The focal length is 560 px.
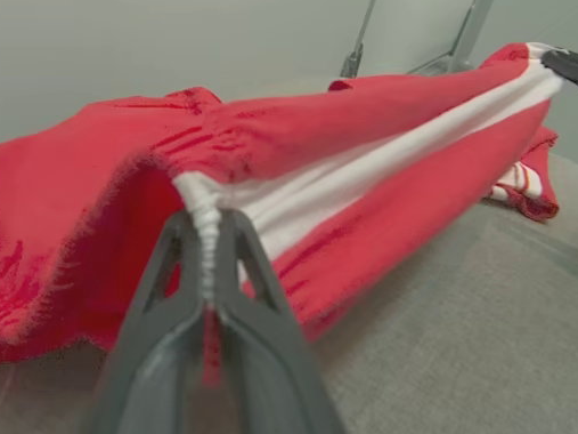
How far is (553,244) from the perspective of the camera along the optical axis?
46.3 cm

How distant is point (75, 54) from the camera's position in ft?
2.09

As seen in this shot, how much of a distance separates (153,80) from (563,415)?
0.65 meters

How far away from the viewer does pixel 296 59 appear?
1075mm

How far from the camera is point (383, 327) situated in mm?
311

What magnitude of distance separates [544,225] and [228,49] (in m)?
0.57

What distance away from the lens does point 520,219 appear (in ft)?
1.60

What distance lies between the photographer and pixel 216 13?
0.81m

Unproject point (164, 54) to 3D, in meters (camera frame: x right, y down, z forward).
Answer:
(-0.175, -0.230, 0.765)

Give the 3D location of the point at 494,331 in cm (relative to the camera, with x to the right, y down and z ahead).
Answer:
(11.5, 6.4, 33.6)

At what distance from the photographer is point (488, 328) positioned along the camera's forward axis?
1.102 ft

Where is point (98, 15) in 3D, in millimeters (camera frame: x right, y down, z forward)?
(-228, -242, 638)

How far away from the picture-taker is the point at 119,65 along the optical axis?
27.75 inches

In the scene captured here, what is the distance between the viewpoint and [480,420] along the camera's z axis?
27.1 cm
